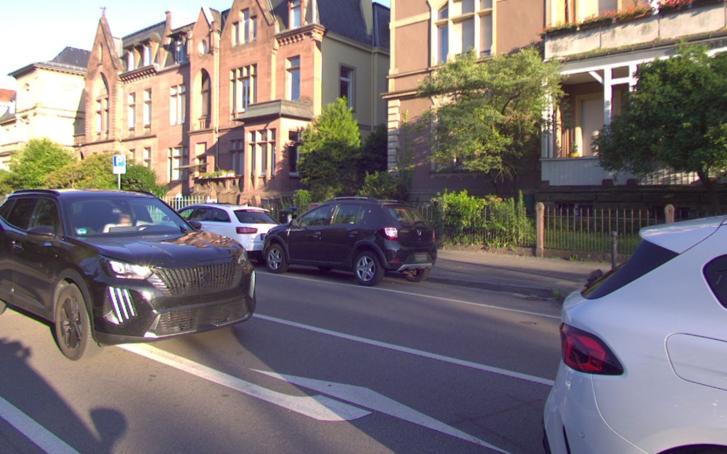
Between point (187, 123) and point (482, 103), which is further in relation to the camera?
point (187, 123)

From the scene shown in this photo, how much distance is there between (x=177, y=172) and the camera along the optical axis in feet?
117

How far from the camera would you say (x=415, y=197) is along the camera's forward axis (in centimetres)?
2160

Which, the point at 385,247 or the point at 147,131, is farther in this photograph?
the point at 147,131

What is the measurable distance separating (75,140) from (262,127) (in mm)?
26067

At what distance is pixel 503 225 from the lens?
14420 millimetres

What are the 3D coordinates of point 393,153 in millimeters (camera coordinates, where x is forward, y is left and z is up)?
(22333, -1244, 3008)

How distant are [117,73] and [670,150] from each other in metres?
38.5

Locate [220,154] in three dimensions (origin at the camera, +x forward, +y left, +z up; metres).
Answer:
(31.71, 8.55, 4.18)

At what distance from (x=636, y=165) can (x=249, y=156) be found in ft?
62.8

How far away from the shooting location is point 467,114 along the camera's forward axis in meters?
14.6

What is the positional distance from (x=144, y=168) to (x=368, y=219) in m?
32.8

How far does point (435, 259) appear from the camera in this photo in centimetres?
1032

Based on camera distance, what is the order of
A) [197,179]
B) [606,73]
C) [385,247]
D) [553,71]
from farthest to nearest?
1. [197,179]
2. [606,73]
3. [553,71]
4. [385,247]

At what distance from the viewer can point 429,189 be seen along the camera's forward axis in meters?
21.4

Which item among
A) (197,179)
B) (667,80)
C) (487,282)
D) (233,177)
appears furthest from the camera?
(197,179)

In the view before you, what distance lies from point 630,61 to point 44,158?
37.0 metres

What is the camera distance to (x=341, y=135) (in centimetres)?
2345

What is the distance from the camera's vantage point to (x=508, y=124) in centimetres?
1768

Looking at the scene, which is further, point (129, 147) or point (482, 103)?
point (129, 147)

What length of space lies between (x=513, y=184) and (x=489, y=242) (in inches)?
203

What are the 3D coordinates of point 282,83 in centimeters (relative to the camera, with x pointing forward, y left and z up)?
(2858, 438, 757)

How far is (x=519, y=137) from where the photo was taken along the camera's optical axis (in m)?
18.2
